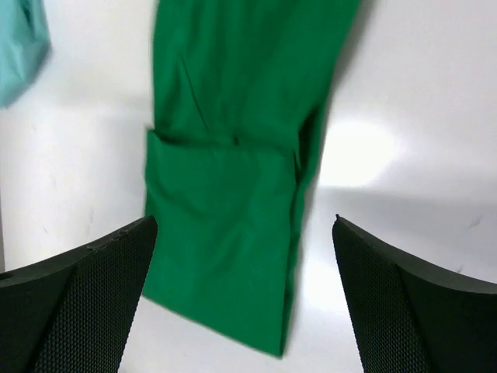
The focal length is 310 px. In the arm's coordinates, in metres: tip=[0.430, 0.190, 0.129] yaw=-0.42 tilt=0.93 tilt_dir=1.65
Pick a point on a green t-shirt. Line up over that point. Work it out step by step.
Green t-shirt: at (233, 194)
Going straight down, the gripper lands at: (321, 198)
Offset right in the image ≈ -0.078 m
Offset up in the image ≈ -0.002 m
Image right, in the arm's axes = (cos(yaw), sin(yaw)) = (cos(-0.42), sin(-0.42)) = (0.913, -0.408)
Image up, in the arm's axes = (-sin(yaw), cos(yaw)) = (0.408, 0.913)
Move = offset right · image right + offset up · image up = -0.078 · (0.913, -0.408) + (-0.002) · (0.408, 0.913) = (-0.072, 0.030) m
Target = tip + move = (0.430, 0.190) + (-0.072, 0.030) = (0.358, 0.220) m
Length of the move = √((-0.072)² + 0.030²) = 0.078 m
Lined up already (within 0.02 m)? 0.078 ≥ 0.02, so no
